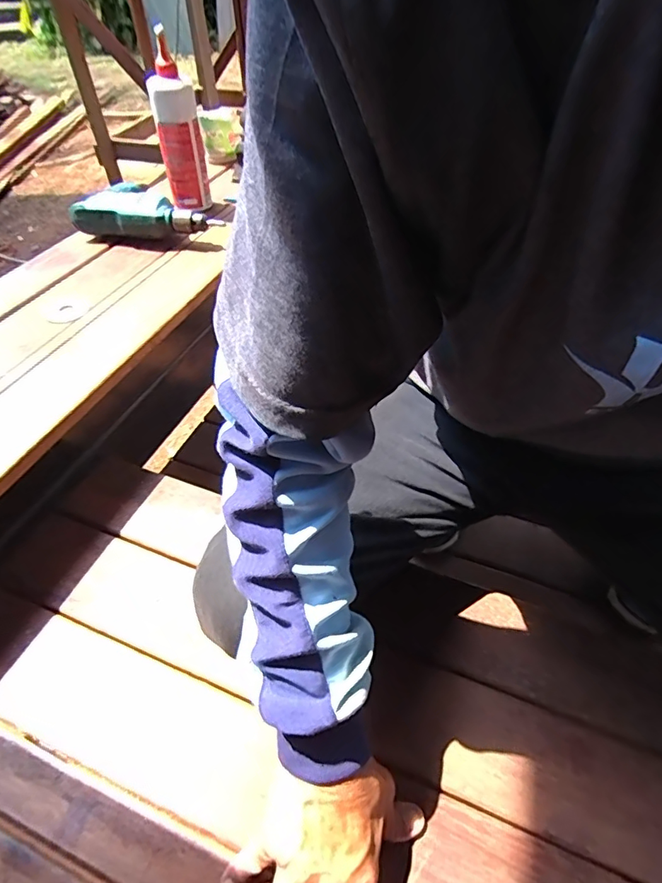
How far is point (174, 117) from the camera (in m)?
0.736
